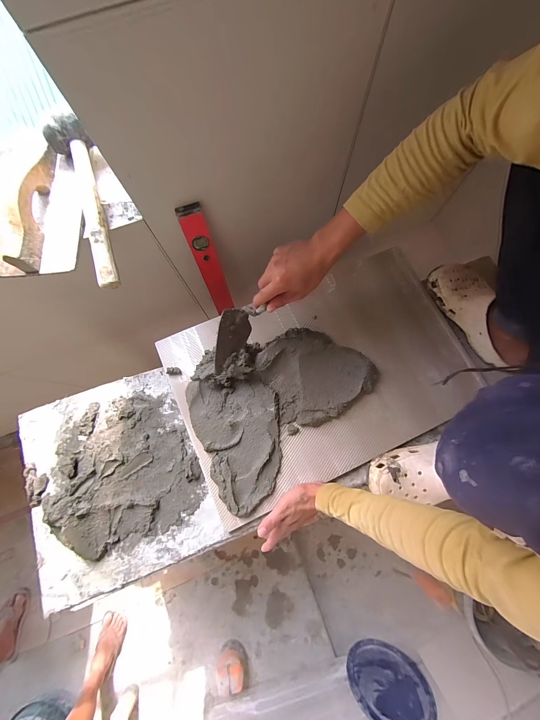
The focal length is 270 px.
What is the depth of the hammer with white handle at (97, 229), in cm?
46.6
